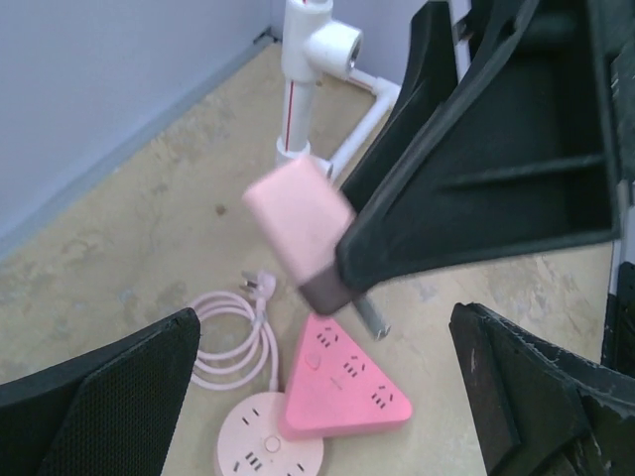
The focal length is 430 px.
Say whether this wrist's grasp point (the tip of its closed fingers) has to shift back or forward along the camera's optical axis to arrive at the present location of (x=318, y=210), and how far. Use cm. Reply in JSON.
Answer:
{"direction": "back", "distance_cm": 2.6}

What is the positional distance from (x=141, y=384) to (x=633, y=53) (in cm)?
16.3

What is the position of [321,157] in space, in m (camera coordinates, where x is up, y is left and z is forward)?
(0.127, -0.009, 0.673)

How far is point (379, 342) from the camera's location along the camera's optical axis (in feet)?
1.68

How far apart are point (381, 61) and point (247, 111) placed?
279mm

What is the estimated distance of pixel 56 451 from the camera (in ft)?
0.26

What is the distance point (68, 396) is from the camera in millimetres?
83

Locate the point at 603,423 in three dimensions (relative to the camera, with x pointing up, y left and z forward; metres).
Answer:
(-0.031, -0.048, 0.066)

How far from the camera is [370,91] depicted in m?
0.77

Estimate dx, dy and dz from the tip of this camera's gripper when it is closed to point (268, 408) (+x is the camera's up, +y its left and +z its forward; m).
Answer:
(-0.142, 0.053, 0.274)

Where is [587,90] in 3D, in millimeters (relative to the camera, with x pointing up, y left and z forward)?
(41, -76, 112)

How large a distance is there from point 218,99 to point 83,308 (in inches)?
15.45

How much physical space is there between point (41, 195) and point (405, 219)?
0.58 m

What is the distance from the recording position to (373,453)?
0.44 meters

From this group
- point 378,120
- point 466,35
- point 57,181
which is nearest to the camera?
point 466,35

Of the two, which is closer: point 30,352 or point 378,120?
point 30,352

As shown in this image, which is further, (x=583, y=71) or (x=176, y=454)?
(x=176, y=454)

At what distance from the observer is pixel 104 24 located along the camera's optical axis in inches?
21.17

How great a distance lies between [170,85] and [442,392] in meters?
0.59

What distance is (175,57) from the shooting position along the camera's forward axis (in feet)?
2.18

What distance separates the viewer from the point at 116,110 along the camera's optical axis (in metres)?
0.61

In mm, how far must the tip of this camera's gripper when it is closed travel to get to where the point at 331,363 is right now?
308

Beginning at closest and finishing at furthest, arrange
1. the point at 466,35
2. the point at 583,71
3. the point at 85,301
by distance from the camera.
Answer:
the point at 583,71, the point at 466,35, the point at 85,301

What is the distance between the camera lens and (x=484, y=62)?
118mm

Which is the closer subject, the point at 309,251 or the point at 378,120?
the point at 309,251

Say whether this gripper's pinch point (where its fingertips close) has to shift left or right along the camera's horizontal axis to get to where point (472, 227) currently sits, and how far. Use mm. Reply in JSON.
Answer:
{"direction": "right", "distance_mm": 40}

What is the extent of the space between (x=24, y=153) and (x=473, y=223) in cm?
56.4
